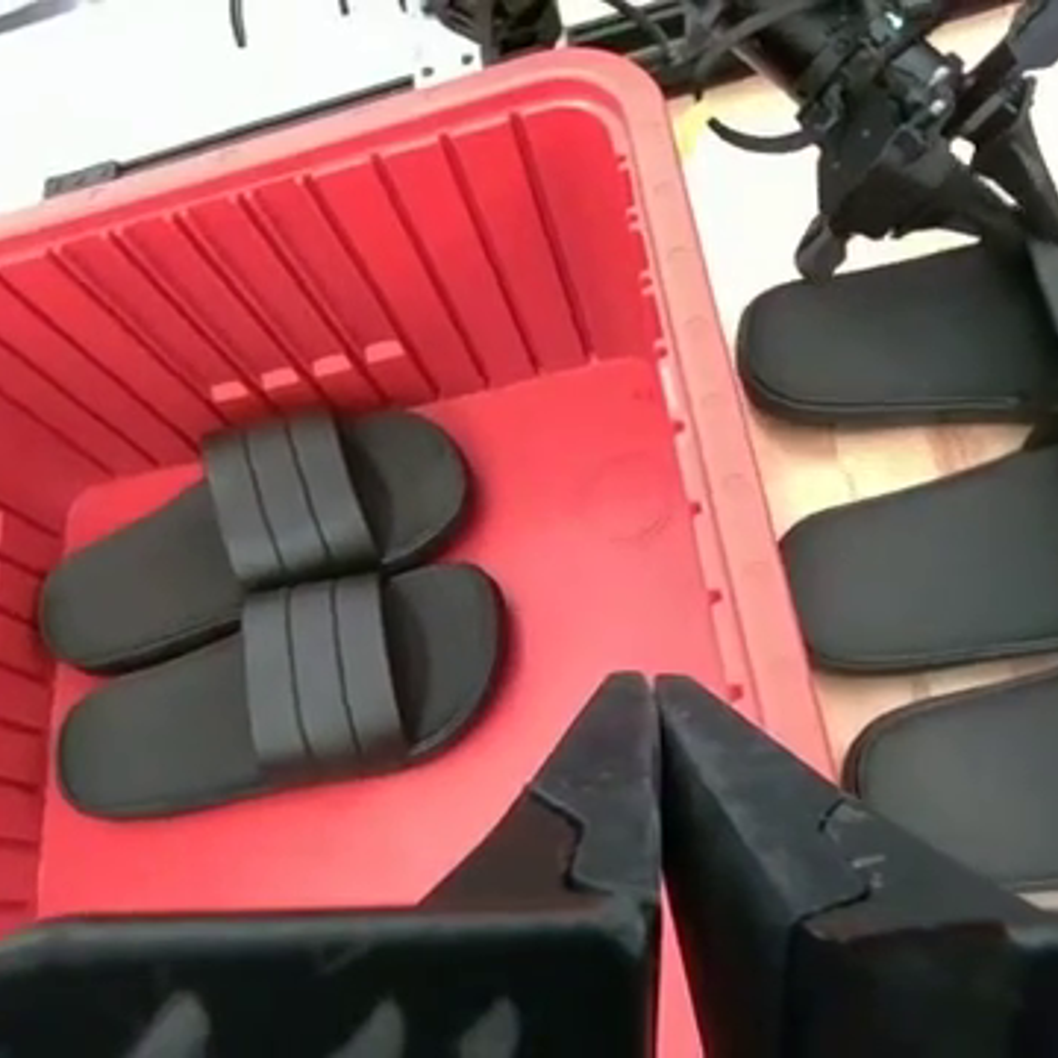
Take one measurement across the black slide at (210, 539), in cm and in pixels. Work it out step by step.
Actual size ≈ 26.2 cm
Endpoints: (43, 602), (456, 447)
Apparent size = √((456 - 43)² + (602 - 447)²) = 441 px
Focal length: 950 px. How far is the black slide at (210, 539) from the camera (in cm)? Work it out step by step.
Depth = focal length × actual size / apparent size = 950 × 26.2 / 441 = 56.4 cm
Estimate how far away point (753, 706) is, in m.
0.29
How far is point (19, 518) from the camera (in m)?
0.57
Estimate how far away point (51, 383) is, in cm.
52.2
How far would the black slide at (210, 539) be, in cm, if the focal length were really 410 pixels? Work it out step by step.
Depth = focal length × actual size / apparent size = 410 × 26.2 / 441 = 24.4 cm
